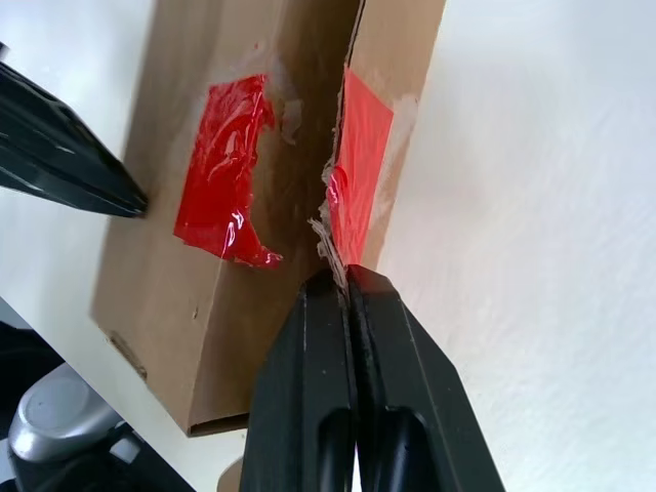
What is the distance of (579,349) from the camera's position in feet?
0.48

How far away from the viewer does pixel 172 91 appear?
131 mm

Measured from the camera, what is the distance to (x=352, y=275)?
0.09 meters

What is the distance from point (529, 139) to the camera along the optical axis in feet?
0.50

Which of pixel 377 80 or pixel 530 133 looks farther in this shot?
pixel 530 133

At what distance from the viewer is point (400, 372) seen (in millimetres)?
62

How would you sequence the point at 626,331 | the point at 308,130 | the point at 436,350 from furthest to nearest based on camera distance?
the point at 626,331, the point at 308,130, the point at 436,350

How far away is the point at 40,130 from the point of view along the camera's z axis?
0.11 meters

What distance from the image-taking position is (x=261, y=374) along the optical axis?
0.06 metres

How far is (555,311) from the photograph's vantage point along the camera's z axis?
15.0cm

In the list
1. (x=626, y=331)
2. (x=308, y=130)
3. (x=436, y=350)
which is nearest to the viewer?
(x=436, y=350)

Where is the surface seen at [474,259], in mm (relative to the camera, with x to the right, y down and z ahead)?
(61, 5, 161)

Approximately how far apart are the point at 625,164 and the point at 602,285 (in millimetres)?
43

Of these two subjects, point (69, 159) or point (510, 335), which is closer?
point (69, 159)

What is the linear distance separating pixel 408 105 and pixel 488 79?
40mm

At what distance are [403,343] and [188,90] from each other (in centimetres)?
9.9

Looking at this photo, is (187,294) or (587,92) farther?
(587,92)

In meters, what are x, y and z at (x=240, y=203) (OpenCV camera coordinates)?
(-0.018, -0.010, 0.090)

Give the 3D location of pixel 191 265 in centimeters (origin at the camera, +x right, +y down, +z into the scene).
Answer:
(-3.3, 0.5, 10.1)

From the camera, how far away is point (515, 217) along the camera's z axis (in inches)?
6.11

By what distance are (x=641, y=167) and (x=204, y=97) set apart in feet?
0.48

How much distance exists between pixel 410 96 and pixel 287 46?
0.06 metres

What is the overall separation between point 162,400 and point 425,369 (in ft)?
0.23
